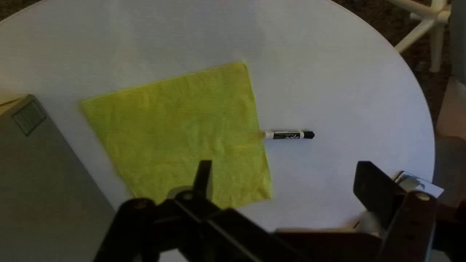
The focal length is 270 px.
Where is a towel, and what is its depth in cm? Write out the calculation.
Location: (181, 135)
Endpoints: (113, 165), (259, 128)
Span in pixels = sqrt((259 - 113)^2 + (165 - 128)^2) = 151 px
Physical span: about 32.4 cm
Distance = focal length * physical span / span in pixels = 270 * 32.4 / 151 = 57.9 cm
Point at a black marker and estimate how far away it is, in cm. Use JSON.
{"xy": [289, 135], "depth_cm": 60.1}
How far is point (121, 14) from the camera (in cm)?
44.6
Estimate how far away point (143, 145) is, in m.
0.558
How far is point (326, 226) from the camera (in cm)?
79.1
